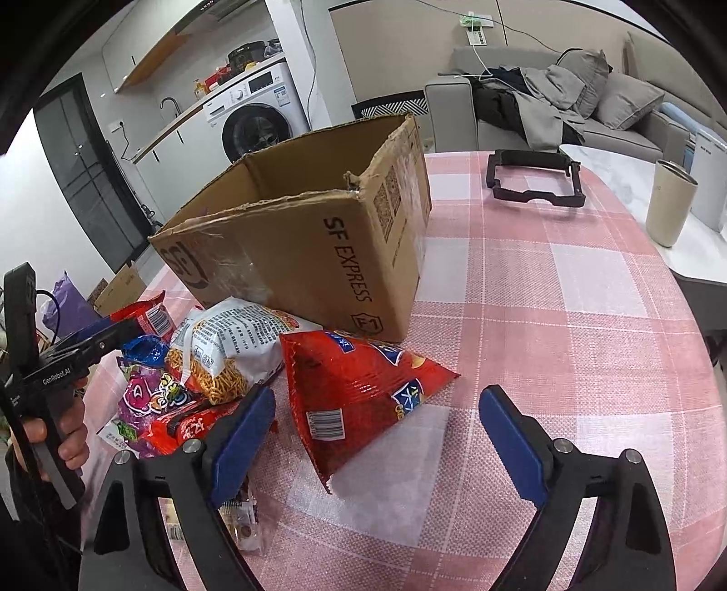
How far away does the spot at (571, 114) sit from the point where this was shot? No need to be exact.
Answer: 72cm
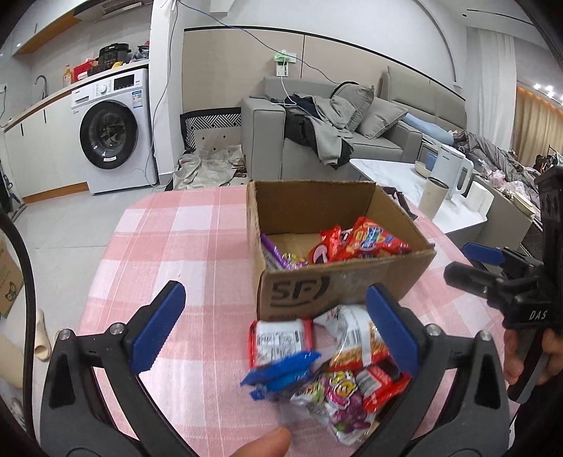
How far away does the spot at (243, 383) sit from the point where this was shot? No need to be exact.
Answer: 15cm
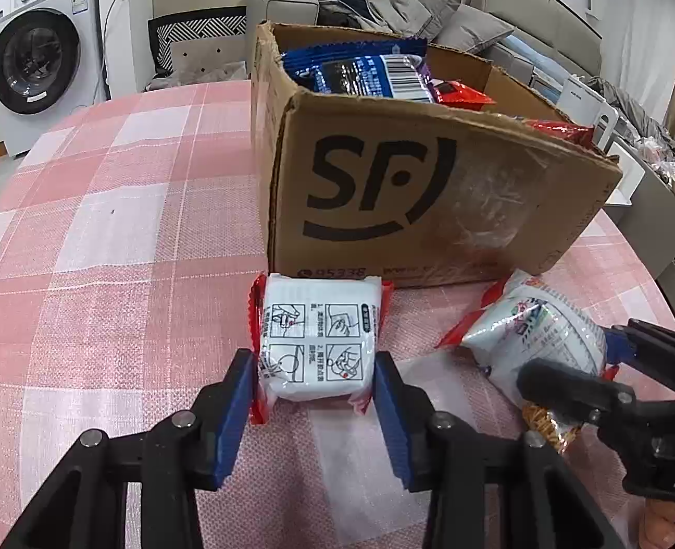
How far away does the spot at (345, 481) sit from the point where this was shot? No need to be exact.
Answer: 12cm
